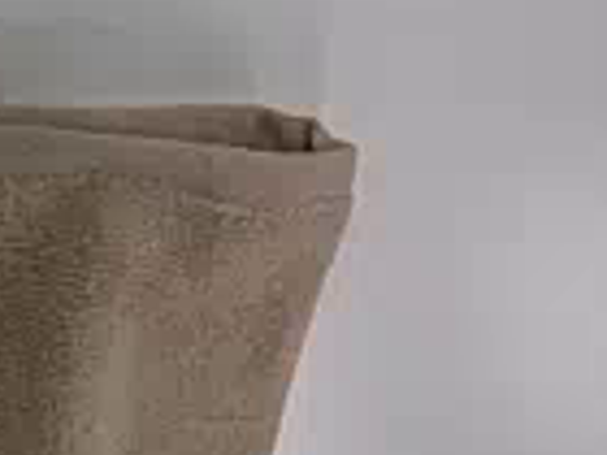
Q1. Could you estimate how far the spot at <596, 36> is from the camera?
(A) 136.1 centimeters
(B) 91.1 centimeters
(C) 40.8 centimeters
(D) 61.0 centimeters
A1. (C)

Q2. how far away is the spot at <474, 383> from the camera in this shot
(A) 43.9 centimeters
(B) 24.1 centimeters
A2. (A)

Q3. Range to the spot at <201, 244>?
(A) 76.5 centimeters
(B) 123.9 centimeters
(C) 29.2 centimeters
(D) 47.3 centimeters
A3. (C)

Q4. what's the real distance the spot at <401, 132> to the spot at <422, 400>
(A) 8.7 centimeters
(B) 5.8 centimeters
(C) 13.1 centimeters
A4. (C)

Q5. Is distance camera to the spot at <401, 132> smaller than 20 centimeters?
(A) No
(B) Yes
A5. (A)

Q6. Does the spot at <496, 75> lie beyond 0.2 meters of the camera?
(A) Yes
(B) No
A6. (A)

